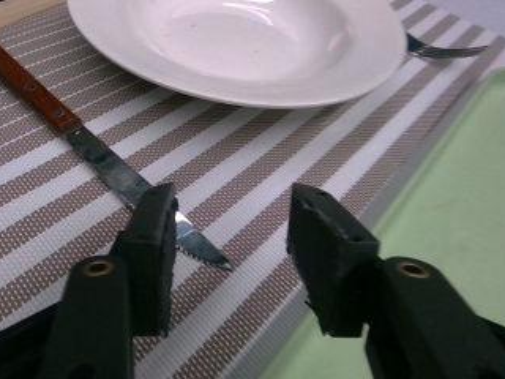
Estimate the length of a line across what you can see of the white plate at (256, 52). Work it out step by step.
Real size ≈ 16.7 cm
Edge pixels: (104, 53), (403, 53)
Size in pixels = 403 - 104 = 299 px
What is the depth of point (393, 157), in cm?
19.7
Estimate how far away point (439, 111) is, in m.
0.227
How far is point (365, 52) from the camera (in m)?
0.203
